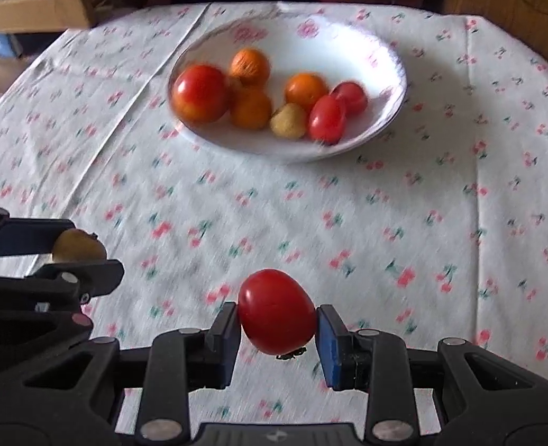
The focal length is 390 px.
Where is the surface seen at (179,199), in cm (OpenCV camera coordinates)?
(-6.6, -1.6, 27.1)

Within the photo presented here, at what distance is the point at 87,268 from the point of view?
16.0 centimetres

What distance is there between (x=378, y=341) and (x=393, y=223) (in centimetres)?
16.9

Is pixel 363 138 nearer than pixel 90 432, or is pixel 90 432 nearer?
pixel 90 432

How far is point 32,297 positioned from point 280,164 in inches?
7.87

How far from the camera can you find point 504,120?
291 mm

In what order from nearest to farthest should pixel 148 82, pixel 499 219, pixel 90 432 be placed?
pixel 90 432, pixel 499 219, pixel 148 82

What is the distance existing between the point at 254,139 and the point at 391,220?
11.3 cm

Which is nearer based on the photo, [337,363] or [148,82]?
[337,363]

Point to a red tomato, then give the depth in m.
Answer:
[276, 310], 0.135 m

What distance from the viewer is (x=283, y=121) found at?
0.877 ft

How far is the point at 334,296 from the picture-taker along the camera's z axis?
22.7 cm

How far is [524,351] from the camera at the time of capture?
0.640ft

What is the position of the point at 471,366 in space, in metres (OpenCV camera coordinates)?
(0.045, 0.033, 0.078)

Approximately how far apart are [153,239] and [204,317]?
0.218 feet

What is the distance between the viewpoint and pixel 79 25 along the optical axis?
0.41m

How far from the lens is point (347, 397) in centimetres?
19.6

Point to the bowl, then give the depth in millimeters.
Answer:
[395,95], 270 millimeters

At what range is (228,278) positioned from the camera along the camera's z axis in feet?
0.78
